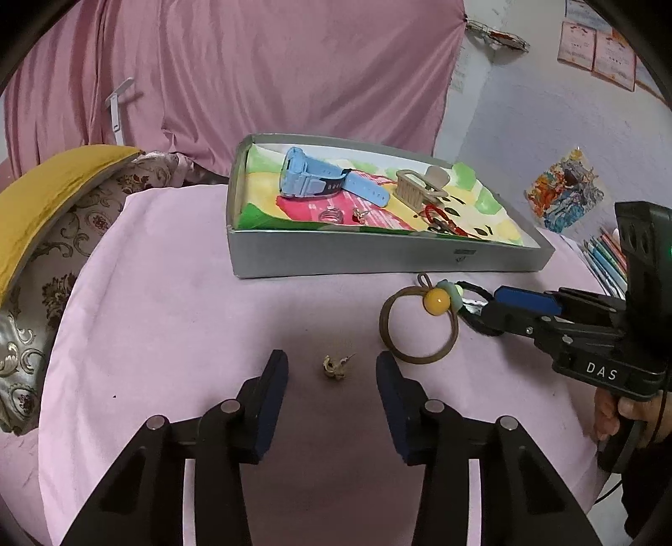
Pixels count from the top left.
> Give me the range from the camera to point (297, 200). Answer in centimeters.
About 22.6 cm
> Give me the depth of point (515, 211). Answer in centimeters.
About 28.2 cm
> Locate a blue watch and estimate the distance from the camera (centimeters).
(315, 179), 20.7 cm
